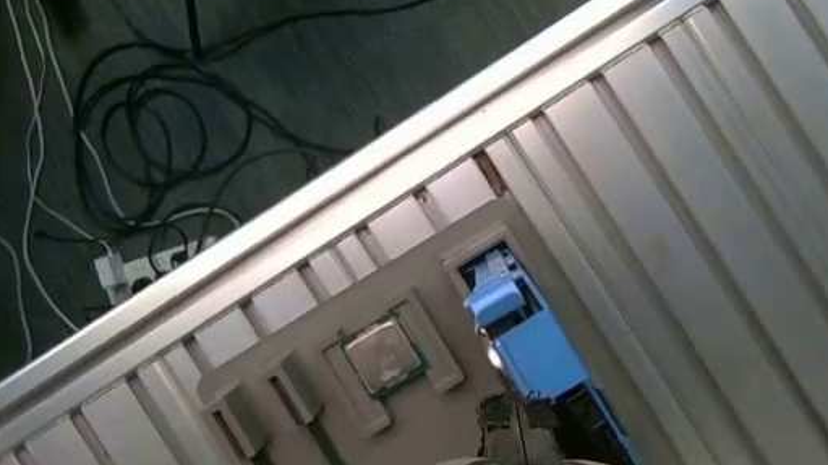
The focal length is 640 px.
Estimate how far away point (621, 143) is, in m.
0.365
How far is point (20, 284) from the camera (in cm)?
122.2
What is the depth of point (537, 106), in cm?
36.6
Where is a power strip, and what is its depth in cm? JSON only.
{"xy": [122, 279], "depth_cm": 118.4}
